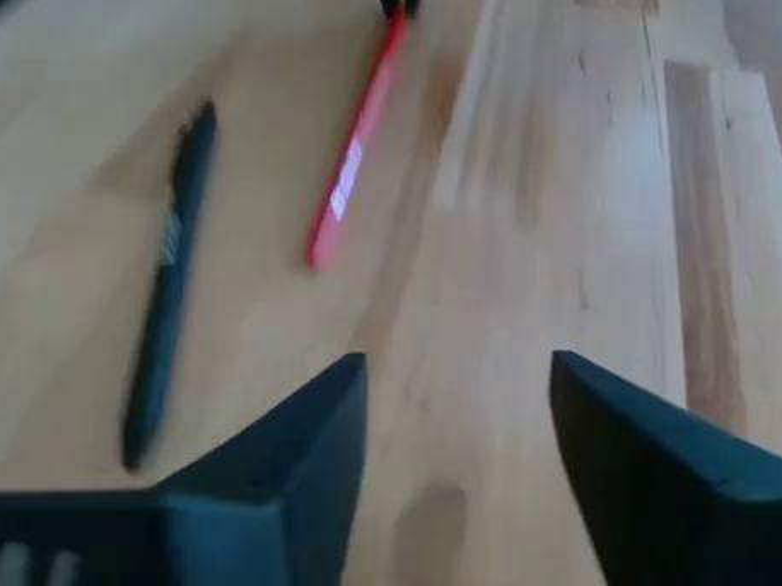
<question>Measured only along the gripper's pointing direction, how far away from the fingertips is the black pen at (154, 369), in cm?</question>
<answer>4.0</answer>
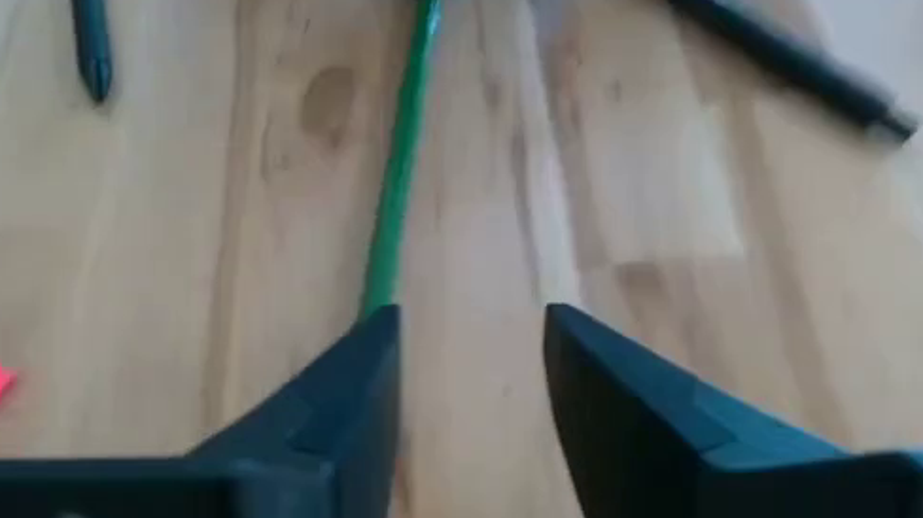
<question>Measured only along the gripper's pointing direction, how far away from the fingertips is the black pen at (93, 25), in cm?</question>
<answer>11.1</answer>
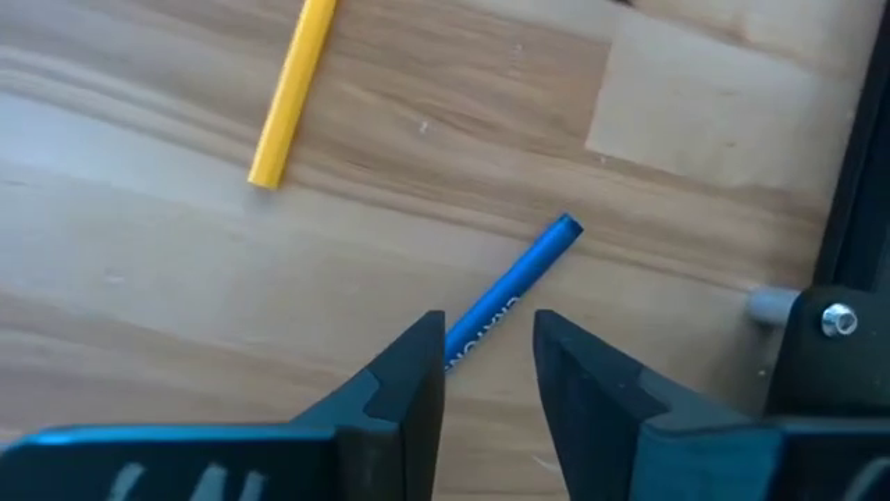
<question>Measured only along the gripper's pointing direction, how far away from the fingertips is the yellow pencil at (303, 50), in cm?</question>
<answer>3.4</answer>
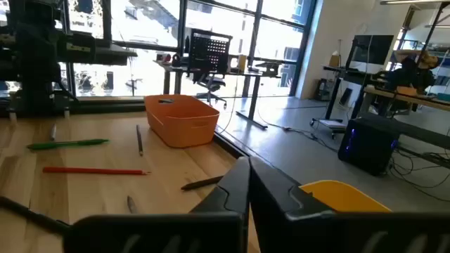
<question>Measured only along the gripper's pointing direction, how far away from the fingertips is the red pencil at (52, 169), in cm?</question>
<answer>23.6</answer>
